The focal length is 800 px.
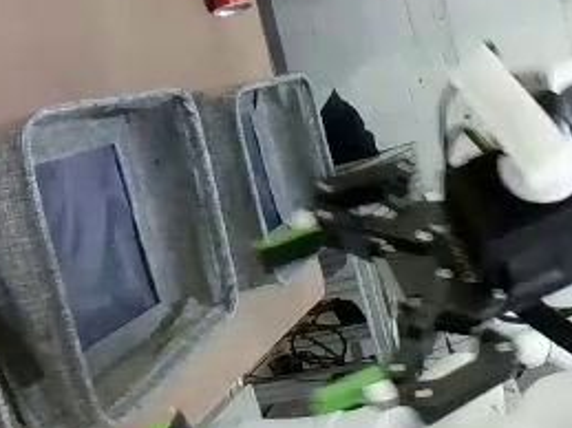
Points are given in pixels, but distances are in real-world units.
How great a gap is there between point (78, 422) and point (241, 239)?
0.360m

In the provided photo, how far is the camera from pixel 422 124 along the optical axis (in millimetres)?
3652

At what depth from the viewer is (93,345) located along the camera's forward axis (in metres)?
0.649

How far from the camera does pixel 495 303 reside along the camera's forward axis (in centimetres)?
39.3

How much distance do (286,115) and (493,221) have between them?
0.731 m

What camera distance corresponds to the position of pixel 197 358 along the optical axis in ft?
2.696

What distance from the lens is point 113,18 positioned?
793 millimetres

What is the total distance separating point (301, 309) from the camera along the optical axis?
1.118m

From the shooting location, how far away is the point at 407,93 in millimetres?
3654

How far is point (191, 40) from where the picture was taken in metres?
0.953

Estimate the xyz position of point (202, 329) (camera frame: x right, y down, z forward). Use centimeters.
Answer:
(-7.5, 10.2, 70.2)

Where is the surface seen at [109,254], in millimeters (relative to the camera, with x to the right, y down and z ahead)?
(-158, 36, 700)

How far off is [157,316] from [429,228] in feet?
1.288

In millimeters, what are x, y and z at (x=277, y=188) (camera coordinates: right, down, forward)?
(-12, -35, 1091)

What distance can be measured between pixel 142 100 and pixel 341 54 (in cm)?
317.6

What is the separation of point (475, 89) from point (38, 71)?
42.9 cm

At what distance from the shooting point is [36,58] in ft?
2.163
